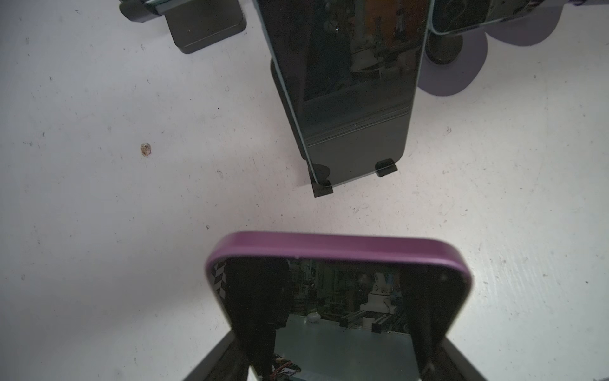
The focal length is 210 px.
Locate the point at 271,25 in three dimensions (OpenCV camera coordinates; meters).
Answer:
(-0.023, -0.069, 0.087)

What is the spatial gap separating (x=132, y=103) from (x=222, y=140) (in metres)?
0.10

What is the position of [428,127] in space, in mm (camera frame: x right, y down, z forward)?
(96, -73, 206)

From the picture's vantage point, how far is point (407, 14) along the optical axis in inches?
3.82

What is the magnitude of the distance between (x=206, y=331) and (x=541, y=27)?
42.3cm

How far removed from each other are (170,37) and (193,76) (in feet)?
0.14

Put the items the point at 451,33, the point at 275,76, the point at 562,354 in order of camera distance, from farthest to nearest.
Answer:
1. the point at 562,354
2. the point at 451,33
3. the point at 275,76

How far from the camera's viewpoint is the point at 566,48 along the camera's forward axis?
0.680ft

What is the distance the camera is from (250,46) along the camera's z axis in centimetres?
21.2

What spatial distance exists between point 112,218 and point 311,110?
22.6 centimetres

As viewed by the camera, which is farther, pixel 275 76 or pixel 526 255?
pixel 526 255

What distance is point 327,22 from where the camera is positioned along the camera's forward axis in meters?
0.09

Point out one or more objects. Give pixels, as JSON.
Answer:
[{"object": "purple phone", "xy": [336, 280]}]

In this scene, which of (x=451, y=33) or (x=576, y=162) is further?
(x=576, y=162)

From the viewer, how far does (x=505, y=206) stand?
0.20 metres

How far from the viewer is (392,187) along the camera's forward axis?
204 mm

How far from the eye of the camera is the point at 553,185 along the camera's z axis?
0.659ft

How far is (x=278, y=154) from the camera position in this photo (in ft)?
0.68
